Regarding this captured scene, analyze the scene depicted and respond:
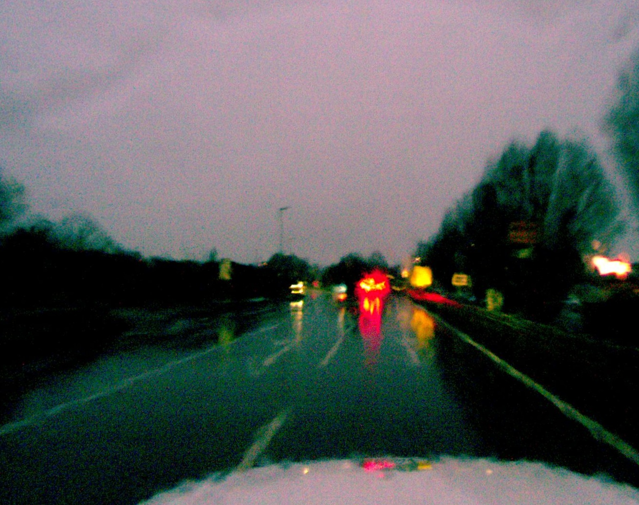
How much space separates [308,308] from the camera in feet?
110

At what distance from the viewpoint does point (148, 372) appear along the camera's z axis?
856 cm

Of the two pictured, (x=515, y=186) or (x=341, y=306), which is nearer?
(x=515, y=186)

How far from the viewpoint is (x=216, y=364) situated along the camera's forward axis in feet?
119

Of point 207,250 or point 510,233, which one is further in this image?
point 207,250

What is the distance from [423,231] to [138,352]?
26.9m

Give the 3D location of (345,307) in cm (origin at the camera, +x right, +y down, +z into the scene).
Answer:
(201, 395, 3341)

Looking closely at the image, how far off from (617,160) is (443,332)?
1514 inches

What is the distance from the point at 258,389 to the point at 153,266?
97.8 ft

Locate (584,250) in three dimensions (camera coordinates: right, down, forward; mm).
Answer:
(10855, -93, 17810)

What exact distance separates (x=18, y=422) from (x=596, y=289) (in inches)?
1022

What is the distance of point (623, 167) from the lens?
7511 millimetres

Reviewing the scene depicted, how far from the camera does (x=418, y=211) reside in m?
45.5

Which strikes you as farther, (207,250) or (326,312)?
(207,250)

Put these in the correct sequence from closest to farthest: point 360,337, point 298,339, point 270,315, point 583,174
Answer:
1. point 298,339
2. point 583,174
3. point 360,337
4. point 270,315

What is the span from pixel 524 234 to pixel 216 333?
1139 inches

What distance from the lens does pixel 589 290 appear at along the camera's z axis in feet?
78.6

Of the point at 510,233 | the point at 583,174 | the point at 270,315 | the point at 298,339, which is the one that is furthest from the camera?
the point at 270,315

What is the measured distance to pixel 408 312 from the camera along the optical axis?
52491mm

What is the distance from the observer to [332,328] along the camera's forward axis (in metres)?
33.2

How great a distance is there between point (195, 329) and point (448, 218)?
62.9 ft

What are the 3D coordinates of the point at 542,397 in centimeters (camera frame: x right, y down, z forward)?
(302, 194, 586)

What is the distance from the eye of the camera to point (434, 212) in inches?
1778
